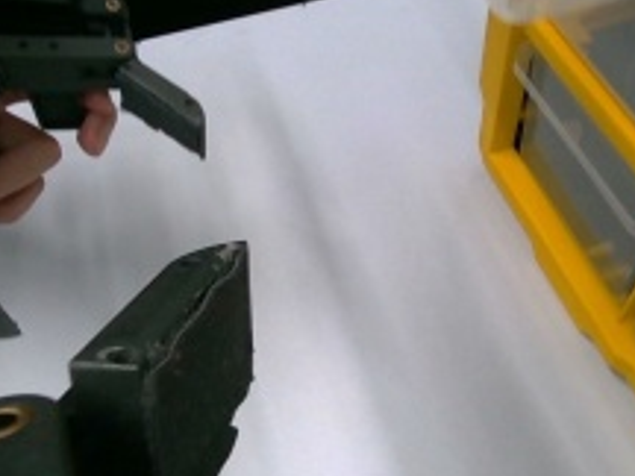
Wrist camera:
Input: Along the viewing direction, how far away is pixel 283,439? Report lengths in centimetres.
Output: approximately 31 centimetres
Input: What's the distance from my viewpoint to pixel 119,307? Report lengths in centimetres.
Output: approximately 36 centimetres
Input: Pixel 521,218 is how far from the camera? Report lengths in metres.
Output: approximately 0.35 metres
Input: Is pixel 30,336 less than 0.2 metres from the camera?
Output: no
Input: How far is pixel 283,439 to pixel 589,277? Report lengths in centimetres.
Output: approximately 17 centimetres
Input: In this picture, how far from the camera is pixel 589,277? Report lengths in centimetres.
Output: approximately 31 centimetres
